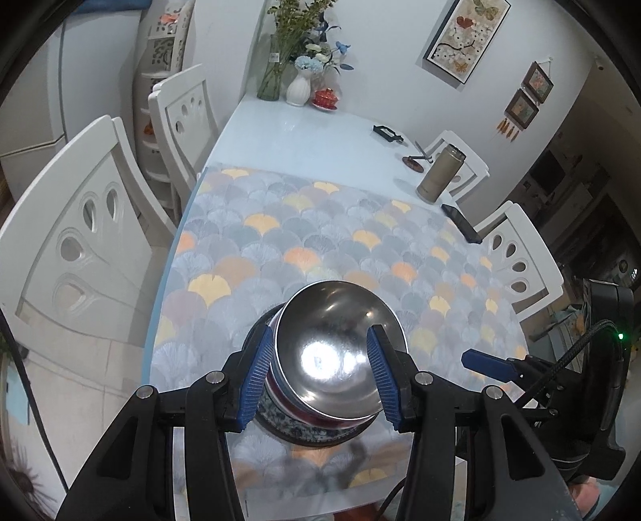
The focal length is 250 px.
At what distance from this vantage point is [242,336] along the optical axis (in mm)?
277

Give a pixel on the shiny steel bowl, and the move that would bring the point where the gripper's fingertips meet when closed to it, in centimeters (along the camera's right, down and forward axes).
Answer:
[333, 341], offset (1.3, 2.5, 6.4)

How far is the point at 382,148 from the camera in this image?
0.806m

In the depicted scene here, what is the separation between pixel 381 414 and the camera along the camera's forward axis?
0.265 metres

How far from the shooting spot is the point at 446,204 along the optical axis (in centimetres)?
68.5

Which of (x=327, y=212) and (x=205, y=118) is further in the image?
(x=205, y=118)

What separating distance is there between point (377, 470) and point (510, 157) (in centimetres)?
181.6

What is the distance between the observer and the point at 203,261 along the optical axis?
12.34 inches

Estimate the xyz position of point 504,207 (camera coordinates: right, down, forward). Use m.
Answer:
(0.622, -0.200, 0.631)

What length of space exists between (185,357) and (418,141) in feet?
4.400

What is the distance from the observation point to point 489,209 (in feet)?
5.062

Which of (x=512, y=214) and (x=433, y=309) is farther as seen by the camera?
(x=512, y=214)

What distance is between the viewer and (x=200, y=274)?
300 millimetres

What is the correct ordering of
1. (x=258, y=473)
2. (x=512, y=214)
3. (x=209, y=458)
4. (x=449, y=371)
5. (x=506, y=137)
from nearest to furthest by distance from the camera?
(x=209, y=458) < (x=258, y=473) < (x=449, y=371) < (x=512, y=214) < (x=506, y=137)

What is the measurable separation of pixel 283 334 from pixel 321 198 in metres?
0.358

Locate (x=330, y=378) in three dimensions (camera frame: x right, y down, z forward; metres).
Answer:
(0.010, 0.085, 0.176)

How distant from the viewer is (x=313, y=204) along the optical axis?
1.494 feet

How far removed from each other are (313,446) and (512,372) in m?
0.202
